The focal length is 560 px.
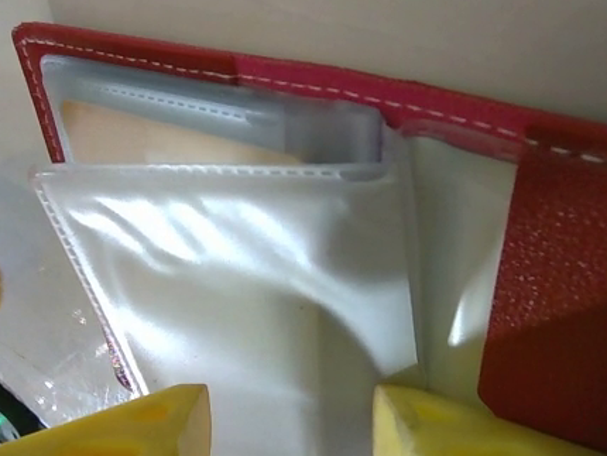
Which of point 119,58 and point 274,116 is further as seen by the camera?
point 119,58

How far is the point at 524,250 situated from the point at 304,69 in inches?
1.40

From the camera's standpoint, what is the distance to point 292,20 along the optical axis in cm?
7.2

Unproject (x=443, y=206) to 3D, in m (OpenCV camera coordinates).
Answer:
(0.017, -0.003, 0.067)

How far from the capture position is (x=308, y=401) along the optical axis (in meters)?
0.10

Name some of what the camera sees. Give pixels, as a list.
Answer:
- clear sleeve (249, 284)

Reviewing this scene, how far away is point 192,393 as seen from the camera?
8.5 centimetres

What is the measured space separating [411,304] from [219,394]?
5.5 cm

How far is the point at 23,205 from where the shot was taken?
0.16 meters

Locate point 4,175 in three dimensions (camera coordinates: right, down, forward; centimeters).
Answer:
(-8.9, -1.6, 16.1)

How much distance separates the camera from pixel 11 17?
11.5 cm

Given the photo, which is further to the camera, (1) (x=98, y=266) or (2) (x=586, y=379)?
(1) (x=98, y=266)

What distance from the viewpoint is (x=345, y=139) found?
2.67 inches

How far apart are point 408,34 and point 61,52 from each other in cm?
7.4

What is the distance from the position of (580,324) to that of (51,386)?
9.33 inches

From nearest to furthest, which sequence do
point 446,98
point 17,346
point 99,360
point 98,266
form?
point 446,98, point 98,266, point 99,360, point 17,346

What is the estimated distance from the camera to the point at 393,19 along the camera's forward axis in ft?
0.21

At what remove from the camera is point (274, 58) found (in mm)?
77
